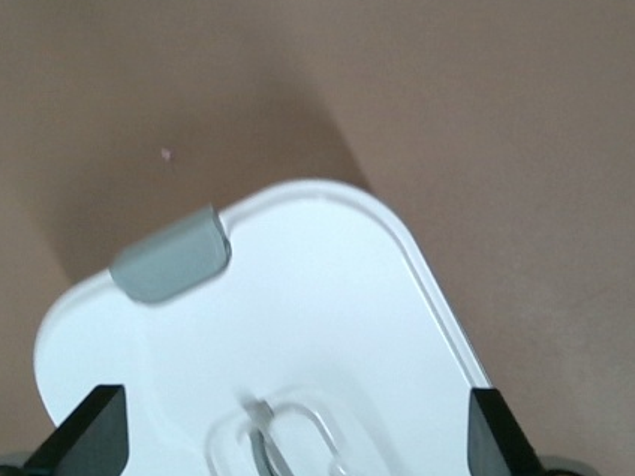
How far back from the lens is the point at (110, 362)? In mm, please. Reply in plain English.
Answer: Relative to the camera, the point at (110, 362) sits at a depth of 333 millimeters.
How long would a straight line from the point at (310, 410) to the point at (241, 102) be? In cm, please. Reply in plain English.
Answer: A straight line from the point at (310, 410) to the point at (241, 102) would be 23.6 centimeters long.
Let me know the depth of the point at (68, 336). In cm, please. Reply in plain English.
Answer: The range from the camera to the point at (68, 336) is 33.1 centimeters.
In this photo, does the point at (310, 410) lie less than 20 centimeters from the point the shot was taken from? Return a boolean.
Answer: False
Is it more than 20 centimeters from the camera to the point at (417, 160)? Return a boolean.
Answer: True
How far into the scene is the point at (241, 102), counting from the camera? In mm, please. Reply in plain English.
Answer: The point at (241, 102) sits 443 millimeters from the camera.
